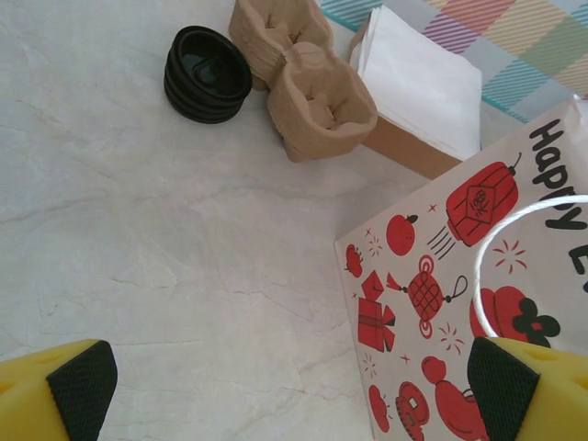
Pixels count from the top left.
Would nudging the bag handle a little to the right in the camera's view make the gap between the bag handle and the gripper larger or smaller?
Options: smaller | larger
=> larger
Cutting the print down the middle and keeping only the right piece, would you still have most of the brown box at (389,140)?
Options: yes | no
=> yes
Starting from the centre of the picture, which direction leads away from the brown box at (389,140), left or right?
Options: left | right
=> left
